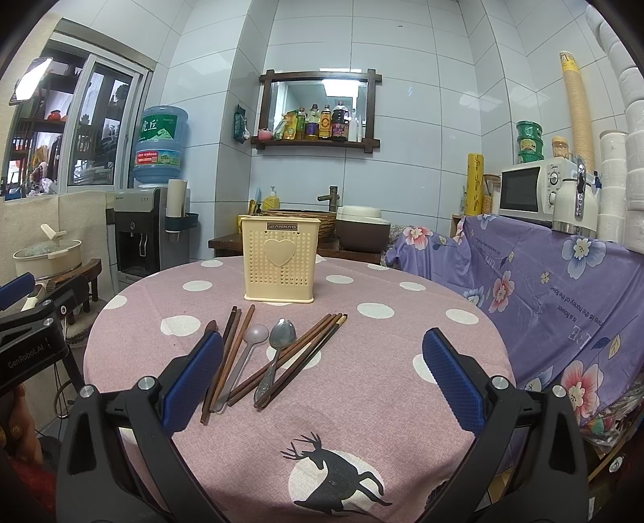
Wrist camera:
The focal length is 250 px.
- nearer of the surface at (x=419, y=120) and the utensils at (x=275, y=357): the utensils at (x=275, y=357)
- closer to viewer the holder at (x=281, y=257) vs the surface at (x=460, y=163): the holder at (x=281, y=257)
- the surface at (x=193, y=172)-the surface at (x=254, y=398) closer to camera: the surface at (x=254, y=398)
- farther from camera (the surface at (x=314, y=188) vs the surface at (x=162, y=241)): the surface at (x=314, y=188)
